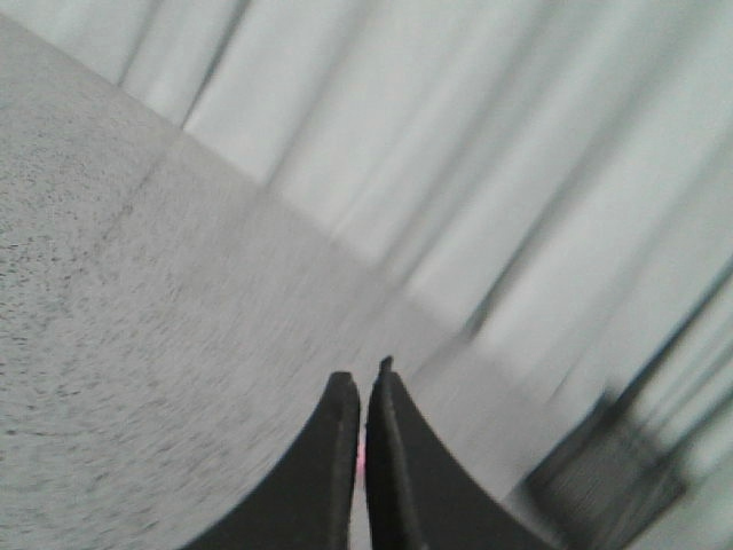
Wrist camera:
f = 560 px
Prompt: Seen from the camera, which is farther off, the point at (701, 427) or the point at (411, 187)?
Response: The point at (701, 427)

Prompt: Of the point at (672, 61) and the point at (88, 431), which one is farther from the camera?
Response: The point at (672, 61)

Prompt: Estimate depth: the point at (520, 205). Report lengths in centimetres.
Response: 64.4 centimeters

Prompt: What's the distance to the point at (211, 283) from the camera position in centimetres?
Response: 36.5 centimeters

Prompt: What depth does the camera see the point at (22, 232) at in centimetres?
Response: 28.5 centimeters

